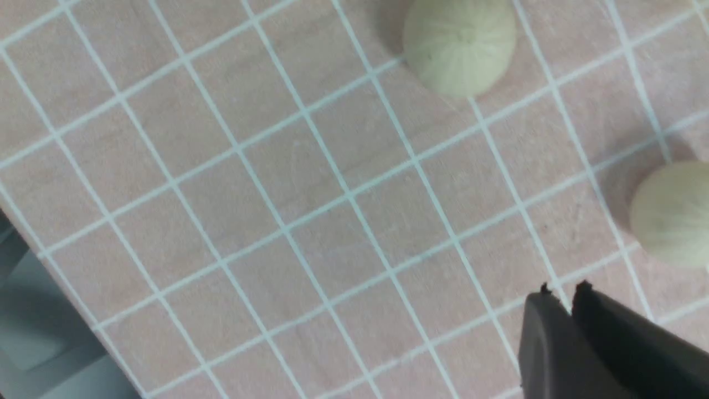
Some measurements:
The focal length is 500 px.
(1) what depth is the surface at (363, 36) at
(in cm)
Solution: 25.6 cm
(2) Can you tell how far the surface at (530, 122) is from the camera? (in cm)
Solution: 26.6 cm
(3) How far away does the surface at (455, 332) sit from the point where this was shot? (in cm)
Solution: 29.1 cm
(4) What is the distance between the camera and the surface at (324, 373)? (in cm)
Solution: 29.6 cm
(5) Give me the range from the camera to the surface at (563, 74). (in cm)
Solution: 26.1 cm
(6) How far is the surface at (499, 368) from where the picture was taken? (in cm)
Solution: 29.6 cm
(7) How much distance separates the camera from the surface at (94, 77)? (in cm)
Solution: 25.8 cm
